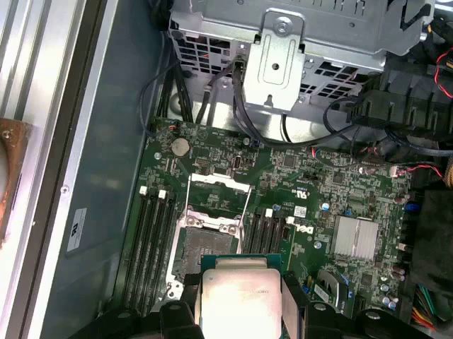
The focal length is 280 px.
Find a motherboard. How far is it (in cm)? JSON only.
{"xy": [217, 192], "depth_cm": 31.3}
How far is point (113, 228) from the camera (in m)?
0.274
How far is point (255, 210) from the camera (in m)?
0.312
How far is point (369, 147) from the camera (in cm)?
31.3
